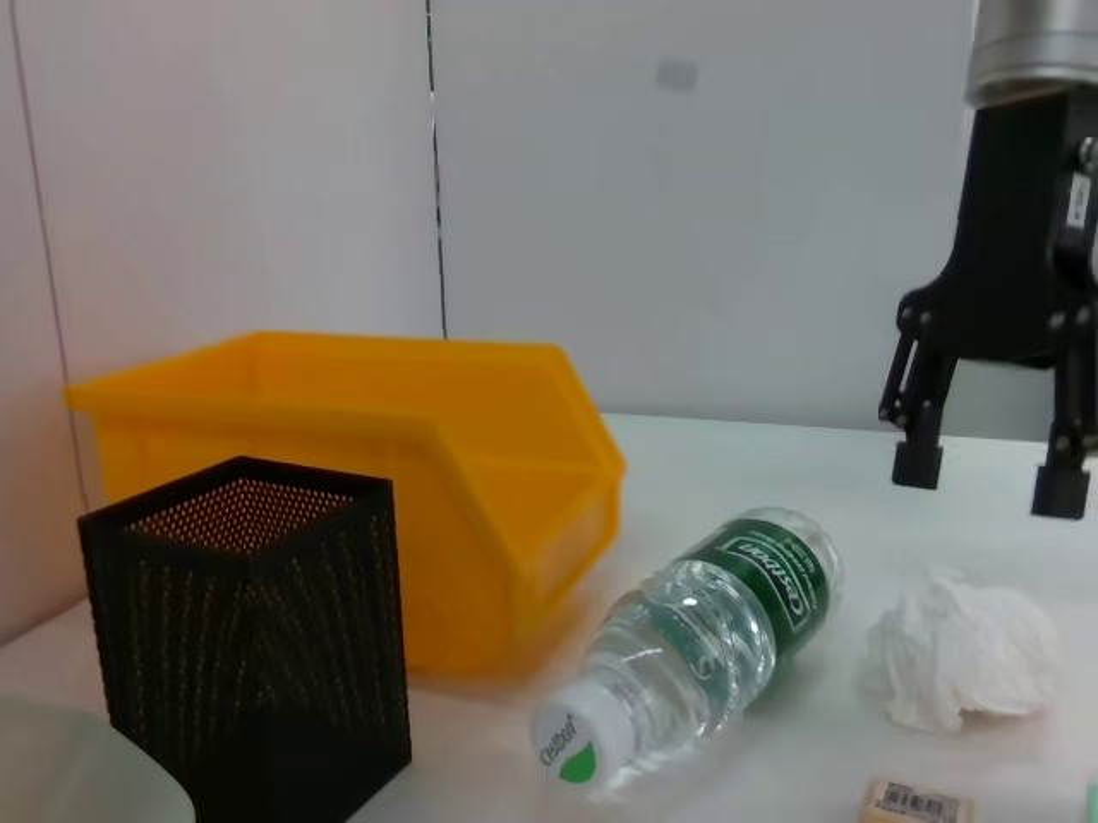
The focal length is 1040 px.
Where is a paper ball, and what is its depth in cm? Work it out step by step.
Position in the image: (961, 652)
Edge pixels: (956, 731), (971, 584)
Span in pixels = √((971 - 956)² + (731 - 584)²) = 148 px
Actual span ≈ 5.5 cm
Distance = focal length × actual span / span in pixels = 1040 × 5.5 / 148 = 38.6 cm
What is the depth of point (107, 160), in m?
0.533
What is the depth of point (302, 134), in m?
0.685
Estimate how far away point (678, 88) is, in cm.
78.0
